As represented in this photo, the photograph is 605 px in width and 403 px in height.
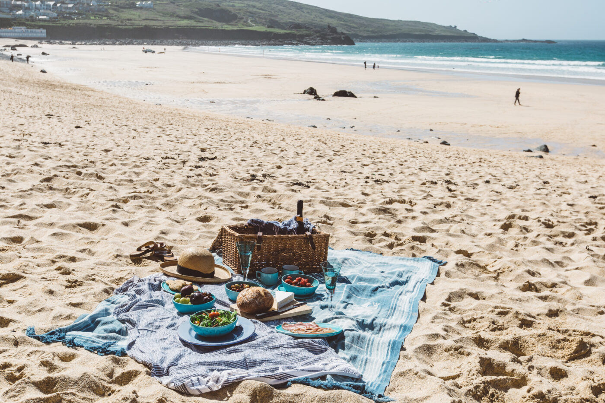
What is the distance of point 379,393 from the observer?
2799 mm

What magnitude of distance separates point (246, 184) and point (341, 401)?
16.7ft

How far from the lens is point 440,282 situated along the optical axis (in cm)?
456

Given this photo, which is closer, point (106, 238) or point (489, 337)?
point (489, 337)

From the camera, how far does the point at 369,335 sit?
3449mm

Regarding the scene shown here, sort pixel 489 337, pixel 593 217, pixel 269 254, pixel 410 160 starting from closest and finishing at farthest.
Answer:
pixel 489 337, pixel 269 254, pixel 593 217, pixel 410 160

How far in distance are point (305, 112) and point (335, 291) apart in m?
15.8

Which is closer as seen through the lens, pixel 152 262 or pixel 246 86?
pixel 152 262

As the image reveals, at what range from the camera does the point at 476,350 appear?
3342 mm

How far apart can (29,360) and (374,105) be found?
20255 millimetres

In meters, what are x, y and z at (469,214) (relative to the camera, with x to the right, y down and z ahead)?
(2.33, 0.19, 6.65)

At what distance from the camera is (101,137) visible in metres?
10.2

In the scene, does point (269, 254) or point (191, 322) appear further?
point (269, 254)

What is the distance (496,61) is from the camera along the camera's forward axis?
6412 cm

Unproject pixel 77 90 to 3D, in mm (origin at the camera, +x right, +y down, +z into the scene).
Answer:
(-9766, -4832, 20625)

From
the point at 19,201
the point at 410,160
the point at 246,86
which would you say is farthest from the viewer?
the point at 246,86

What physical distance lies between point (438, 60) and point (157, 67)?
4151cm

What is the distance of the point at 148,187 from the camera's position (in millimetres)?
6891

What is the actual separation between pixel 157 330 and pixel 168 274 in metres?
0.92

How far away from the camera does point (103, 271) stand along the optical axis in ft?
13.9

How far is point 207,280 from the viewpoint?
4.09 m

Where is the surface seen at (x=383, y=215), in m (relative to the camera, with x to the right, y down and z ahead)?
(1.09, 0.19, 6.37)

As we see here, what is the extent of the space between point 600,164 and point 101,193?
1144cm
